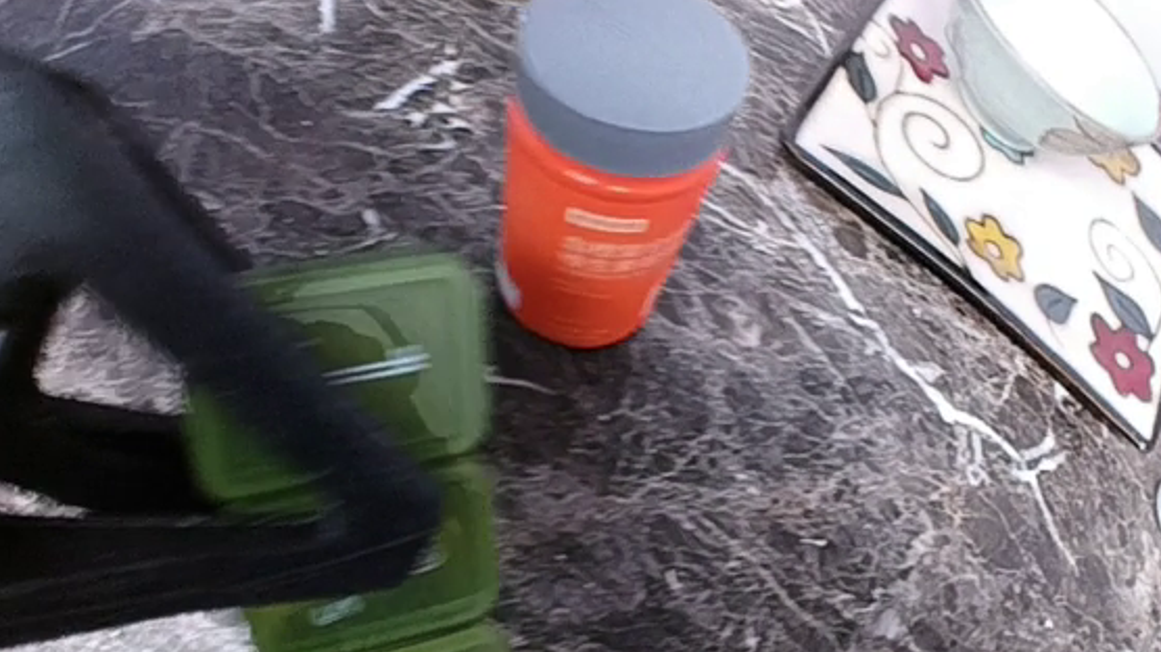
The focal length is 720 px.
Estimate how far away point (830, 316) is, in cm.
24.3
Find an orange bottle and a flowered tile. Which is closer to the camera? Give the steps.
Orange bottle: at (629, 65), depth ≈ 13.4 cm
Flowered tile: at (1061, 243), depth ≈ 25.8 cm
Compare the depths: 13.4 < 25.8
Closer: orange bottle
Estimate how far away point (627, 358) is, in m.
0.231
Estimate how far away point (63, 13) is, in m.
0.267
